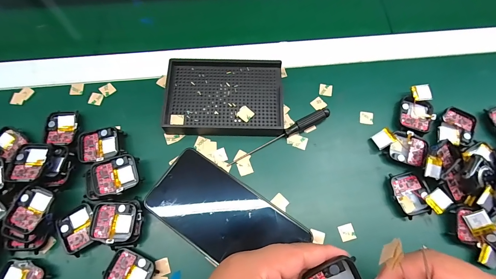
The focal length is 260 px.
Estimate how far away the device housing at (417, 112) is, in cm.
30.7
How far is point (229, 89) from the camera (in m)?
0.30
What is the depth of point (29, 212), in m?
0.25
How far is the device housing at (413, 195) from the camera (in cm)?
27.8
